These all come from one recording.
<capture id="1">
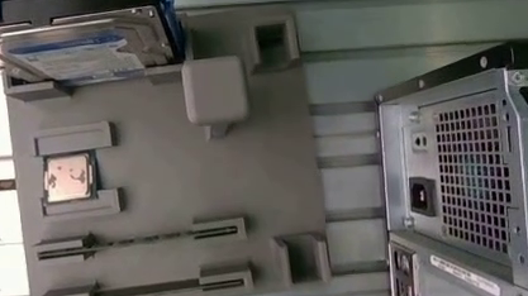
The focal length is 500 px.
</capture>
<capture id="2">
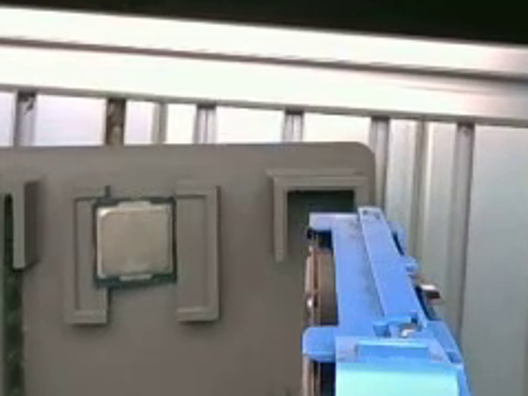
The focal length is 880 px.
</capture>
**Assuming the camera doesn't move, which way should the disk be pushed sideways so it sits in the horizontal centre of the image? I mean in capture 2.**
left

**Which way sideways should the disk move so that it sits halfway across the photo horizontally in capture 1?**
right

